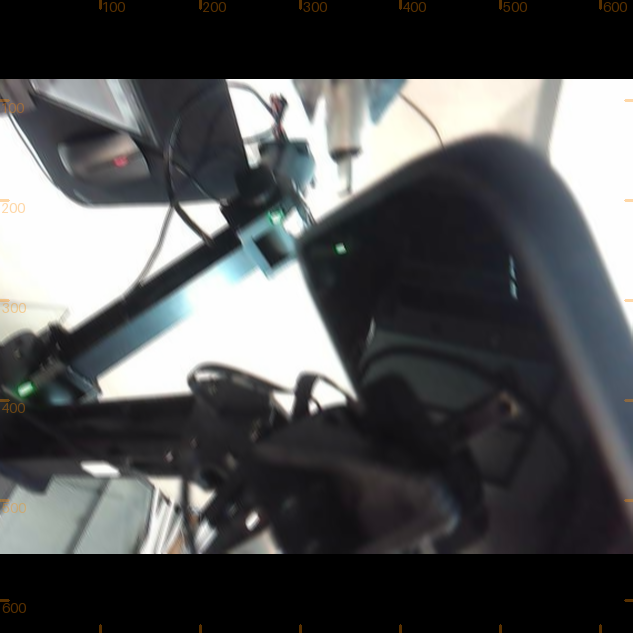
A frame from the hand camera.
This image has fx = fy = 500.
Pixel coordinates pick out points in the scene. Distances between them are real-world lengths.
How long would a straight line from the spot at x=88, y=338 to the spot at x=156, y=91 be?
10.5 inches
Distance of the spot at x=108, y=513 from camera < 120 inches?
no
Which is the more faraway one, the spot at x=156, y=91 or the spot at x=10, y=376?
the spot at x=156, y=91
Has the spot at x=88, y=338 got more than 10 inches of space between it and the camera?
yes
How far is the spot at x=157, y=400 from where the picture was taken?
14.9 inches
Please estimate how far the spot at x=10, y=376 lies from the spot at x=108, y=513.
156.4 inches
